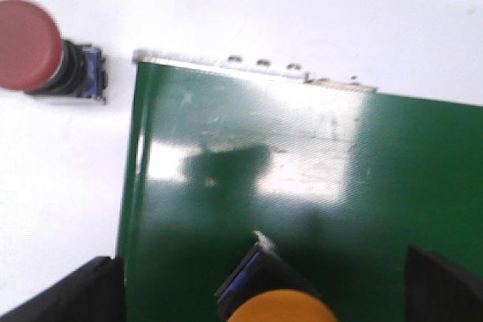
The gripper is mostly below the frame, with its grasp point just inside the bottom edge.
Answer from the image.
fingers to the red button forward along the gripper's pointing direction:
9 cm.
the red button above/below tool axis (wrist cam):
Up: 7 cm.
